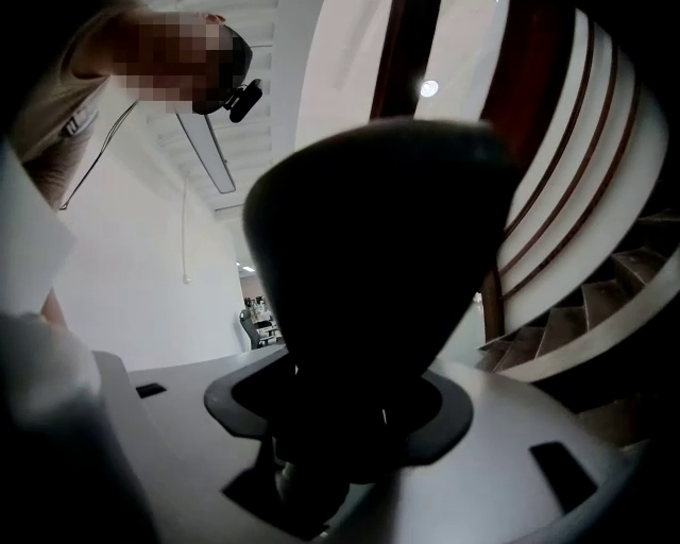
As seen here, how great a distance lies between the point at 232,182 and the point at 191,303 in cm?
135.9

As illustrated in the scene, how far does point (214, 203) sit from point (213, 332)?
76.49 inches

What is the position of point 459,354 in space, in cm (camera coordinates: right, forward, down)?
(121.2, 128.0, 85.1)

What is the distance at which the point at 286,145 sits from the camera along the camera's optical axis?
1343mm

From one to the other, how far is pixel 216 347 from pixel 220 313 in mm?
538

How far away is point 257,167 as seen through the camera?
171.4 centimetres

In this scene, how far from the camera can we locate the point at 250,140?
50.55 inches

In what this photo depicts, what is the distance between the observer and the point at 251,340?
8.073 ft

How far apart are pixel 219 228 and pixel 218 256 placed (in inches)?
21.52

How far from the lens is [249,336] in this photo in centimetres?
246.5

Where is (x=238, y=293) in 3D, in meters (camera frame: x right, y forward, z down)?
(-2.031, 2.906, 0.481)

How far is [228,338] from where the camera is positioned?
6.559 ft

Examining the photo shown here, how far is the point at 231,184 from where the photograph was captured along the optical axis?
1412 millimetres

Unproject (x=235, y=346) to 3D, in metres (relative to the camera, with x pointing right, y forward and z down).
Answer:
(-1.640, 2.130, 1.217)

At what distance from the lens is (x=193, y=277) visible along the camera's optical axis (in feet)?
4.781

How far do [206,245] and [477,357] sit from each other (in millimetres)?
3436

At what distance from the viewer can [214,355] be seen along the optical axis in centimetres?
146.1
